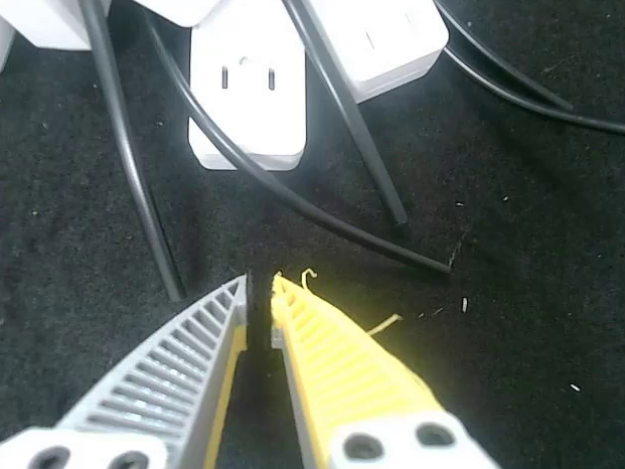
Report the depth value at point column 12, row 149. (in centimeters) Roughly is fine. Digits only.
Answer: 14
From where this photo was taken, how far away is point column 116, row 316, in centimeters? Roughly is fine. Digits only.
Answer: 14
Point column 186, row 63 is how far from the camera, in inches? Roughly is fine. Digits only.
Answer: 5
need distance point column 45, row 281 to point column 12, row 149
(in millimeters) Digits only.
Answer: 42
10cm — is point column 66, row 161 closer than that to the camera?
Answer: No.
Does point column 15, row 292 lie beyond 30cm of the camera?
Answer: No.
